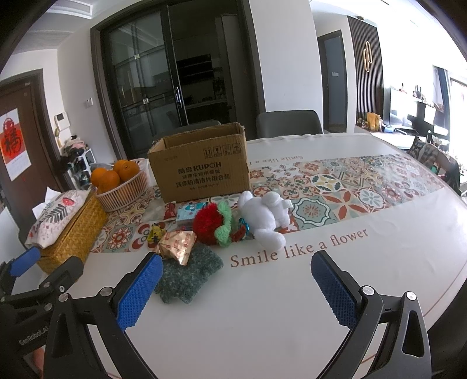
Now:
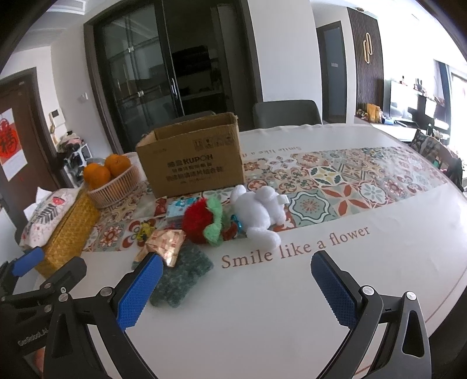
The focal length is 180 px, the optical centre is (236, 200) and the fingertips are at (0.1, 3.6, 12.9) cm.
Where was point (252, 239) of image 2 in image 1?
[259, 240]
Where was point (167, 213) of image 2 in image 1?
[177, 217]
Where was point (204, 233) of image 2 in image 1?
[215, 233]
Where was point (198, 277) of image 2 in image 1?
[210, 275]
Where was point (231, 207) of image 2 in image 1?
[239, 211]
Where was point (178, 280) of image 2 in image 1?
[190, 278]
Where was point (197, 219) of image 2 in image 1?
[208, 222]
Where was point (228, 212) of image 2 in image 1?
[236, 216]
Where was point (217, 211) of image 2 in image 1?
[227, 214]
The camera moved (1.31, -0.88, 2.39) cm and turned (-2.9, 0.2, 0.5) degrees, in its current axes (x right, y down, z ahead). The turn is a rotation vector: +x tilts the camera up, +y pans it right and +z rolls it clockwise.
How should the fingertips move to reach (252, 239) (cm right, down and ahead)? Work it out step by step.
Match in image 1: (259, 240)
Lens distortion: small
With the camera's turn undone = (259, 240) rotated by (2.9, -0.2, -0.5) degrees = (258, 230)
Disparity in y = 230 - 239 = -9 px, too small to triangulate
Depth by eye: about 27.2 cm
Right of the camera = (x - centre x) * depth / focal length = (252 - 236) * 27.2 / 180 = 2.4 cm
Down from the camera = (y - centre y) * depth / focal length = (239 - 200) * 27.2 / 180 = 5.9 cm
From the fingertips = (right, down, depth) - fingertips = (2.4, 5.9, 27.2) - (0.1, 3.6, 12.9) = (2.3, 2.3, 14.3) cm
Would closing now pinch that exact spot? no
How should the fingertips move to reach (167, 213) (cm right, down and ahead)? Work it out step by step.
Match in image 1: (177, 217)
Lens distortion: too large to triangulate
Depth by eye: about 34.4 cm
Right of the camera: about -13.9 cm
Down from the camera: about 2.6 cm
From the fingertips = (right, down, depth) - fingertips = (-13.9, 2.6, 34.4) - (0.1, 3.6, 12.9) = (-14.0, -1.0, 21.5) cm
Would closing now pinch that exact spot? no
